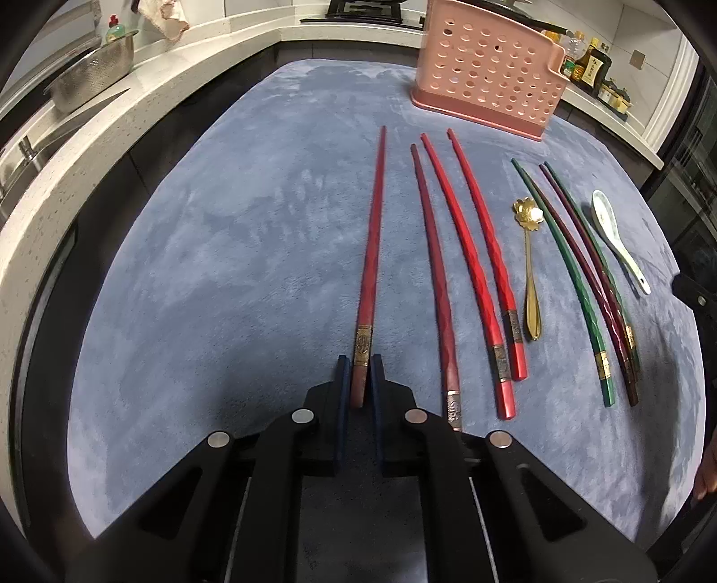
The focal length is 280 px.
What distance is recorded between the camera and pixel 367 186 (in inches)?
7.40

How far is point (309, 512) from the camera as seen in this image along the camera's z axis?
3.72 inches

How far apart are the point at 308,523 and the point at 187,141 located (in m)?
0.436

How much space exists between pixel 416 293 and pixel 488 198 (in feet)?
0.371

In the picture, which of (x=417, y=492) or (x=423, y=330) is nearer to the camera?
(x=417, y=492)

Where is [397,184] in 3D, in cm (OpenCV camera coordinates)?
(2.8, -7.9, 19.2)

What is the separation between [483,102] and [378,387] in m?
0.328

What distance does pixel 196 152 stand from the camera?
0.207 meters

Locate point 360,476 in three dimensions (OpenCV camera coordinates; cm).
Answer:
(0.1, 8.4, 10.5)

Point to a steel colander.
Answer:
(92, 79)

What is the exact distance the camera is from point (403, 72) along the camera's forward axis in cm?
33.6

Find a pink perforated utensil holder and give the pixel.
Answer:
(486, 67)

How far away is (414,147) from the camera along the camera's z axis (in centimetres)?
21.7

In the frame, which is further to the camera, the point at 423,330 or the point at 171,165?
the point at 171,165

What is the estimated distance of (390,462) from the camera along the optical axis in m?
0.062

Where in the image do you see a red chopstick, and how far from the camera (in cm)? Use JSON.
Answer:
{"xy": [374, 242], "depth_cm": 16.3}

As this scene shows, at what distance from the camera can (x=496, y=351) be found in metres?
0.132

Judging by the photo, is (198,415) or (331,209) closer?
(198,415)

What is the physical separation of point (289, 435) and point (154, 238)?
0.583 ft

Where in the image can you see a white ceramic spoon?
(616, 240)

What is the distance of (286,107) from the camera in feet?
0.818

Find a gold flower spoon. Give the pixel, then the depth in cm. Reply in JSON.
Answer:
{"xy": [530, 269], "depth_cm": 16.5}
